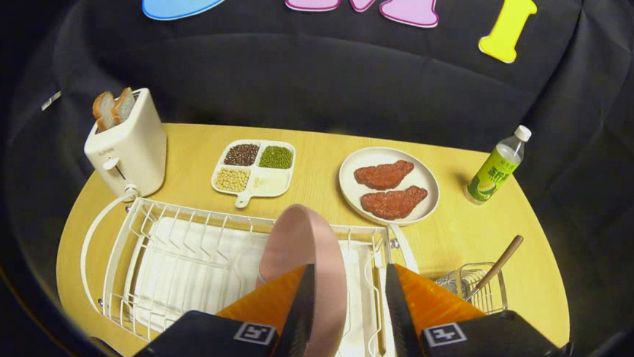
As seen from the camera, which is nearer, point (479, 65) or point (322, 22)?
point (322, 22)

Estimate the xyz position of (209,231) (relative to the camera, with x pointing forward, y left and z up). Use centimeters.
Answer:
(35.4, 17.9, -9.7)

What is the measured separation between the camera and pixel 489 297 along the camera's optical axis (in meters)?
0.269

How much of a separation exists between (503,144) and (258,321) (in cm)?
45.9

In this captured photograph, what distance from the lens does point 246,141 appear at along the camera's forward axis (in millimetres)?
503

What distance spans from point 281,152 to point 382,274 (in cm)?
32.6

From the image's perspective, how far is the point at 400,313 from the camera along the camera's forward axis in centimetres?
8.5

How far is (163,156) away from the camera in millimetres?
442

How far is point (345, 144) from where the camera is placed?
1.756 ft

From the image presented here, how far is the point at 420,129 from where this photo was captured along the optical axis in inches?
25.04

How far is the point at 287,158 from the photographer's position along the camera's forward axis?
1.554 ft

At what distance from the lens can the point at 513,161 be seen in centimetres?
32.1

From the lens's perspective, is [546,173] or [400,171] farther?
[546,173]

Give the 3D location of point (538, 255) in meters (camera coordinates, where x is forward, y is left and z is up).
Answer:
(0.311, -0.452, -0.197)

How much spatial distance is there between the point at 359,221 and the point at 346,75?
37.6 centimetres

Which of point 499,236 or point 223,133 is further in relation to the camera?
point 223,133

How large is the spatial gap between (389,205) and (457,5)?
55.1 cm

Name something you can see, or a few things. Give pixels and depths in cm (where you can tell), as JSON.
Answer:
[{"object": "pink plate", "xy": [294, 242]}, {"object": "wooden handle", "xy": [502, 260], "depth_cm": 21.3}, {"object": "small wire basket", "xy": [484, 290]}, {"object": "green-labelled bottle", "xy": [497, 167], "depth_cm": 34.5}, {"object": "white wire dish rack", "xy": [177, 228]}, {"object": "white plate", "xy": [425, 177], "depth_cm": 44.6}]
